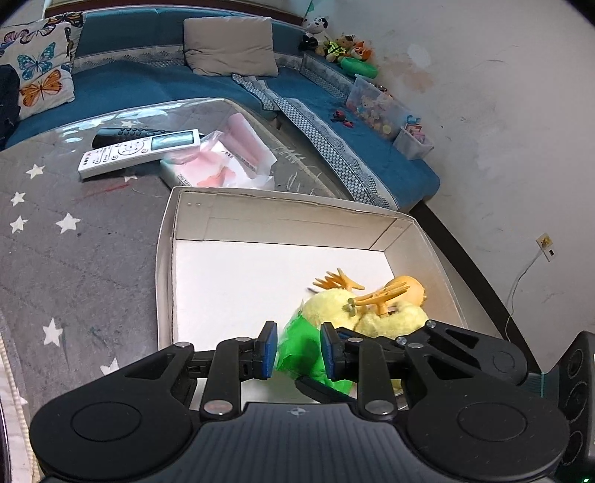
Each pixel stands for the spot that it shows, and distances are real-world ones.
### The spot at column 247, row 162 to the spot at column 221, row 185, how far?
0.05m

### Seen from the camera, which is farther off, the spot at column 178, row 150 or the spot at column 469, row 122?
the spot at column 469, row 122

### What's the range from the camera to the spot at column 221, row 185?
0.25m

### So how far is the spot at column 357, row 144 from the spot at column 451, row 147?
0.68m

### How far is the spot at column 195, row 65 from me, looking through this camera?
1.22m

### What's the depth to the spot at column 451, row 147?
1.42m

